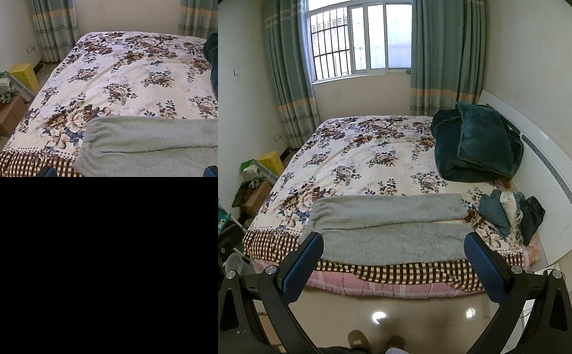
Tell me how far into the scene the floral bedspread at pixel (128, 80) sits, measured from the camera.
(A) 1.8 ft
(B) 4.1 ft
(C) 2.7 ft
(D) 1.2 ft
-> B
Depth-wise, which is further back, point (165, 72) or point (75, 42)?
(A) point (165, 72)
(B) point (75, 42)
-> B
what's the gap in depth from point (35, 113) to point (49, 19)
(A) 3.5 ft
(B) 5.2 ft
-> A
Work out how far point (197, 55) is from the camera's viewpoint.
(A) 21.0 ft
(B) 4.8 ft
(C) 10.0 ft
-> B
